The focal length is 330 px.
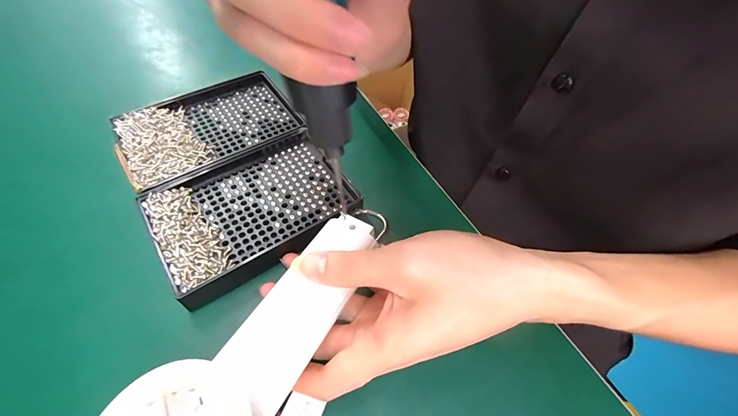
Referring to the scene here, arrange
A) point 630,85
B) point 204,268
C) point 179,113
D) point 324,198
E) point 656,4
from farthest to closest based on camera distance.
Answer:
1. point 179,113
2. point 324,198
3. point 204,268
4. point 630,85
5. point 656,4

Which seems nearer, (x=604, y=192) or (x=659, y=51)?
(x=659, y=51)

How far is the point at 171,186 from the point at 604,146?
286mm

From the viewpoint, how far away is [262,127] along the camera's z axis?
11.31 inches

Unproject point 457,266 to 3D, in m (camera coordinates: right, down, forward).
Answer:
(0.042, 0.028, 0.157)

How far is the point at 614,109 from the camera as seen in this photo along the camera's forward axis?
0.18 meters

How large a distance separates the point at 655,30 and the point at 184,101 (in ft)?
1.07

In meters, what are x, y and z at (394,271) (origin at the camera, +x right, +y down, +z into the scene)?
(0.012, 0.031, 0.161)

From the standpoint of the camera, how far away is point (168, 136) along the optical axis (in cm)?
26.2

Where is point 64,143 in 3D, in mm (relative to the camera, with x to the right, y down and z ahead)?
(-335, -71, 364)

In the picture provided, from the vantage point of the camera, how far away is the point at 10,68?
360mm

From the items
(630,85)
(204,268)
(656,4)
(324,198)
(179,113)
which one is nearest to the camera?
(656,4)

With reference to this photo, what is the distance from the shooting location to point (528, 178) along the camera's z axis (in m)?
0.25

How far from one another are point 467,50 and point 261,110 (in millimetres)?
181

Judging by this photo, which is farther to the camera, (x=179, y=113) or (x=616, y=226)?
(x=179, y=113)

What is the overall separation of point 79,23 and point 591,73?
535 millimetres

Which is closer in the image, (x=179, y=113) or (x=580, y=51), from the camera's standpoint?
(x=580, y=51)

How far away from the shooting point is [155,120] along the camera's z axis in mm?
269

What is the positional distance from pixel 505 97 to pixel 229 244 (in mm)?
215

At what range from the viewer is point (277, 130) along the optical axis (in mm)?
287

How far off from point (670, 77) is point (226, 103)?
311 millimetres

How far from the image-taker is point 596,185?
216 mm

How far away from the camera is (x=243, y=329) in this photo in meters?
0.18
